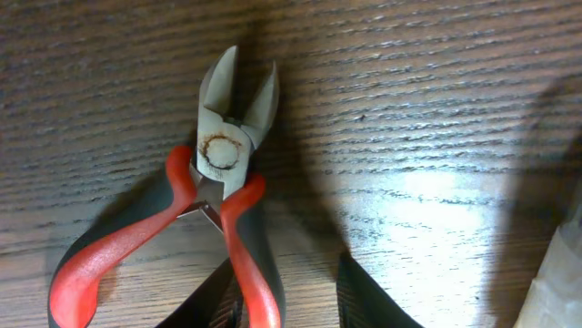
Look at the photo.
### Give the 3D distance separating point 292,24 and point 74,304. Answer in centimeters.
About 10 centimeters, straight-line.

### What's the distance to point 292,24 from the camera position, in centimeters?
The camera is 6 centimeters from point 292,24.

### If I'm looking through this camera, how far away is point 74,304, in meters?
Roughly 0.09 meters from the viewpoint.

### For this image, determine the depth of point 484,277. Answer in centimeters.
It's 10 centimeters away.

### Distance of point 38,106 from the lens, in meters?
Roughly 0.07 meters.

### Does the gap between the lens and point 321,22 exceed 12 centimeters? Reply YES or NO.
NO

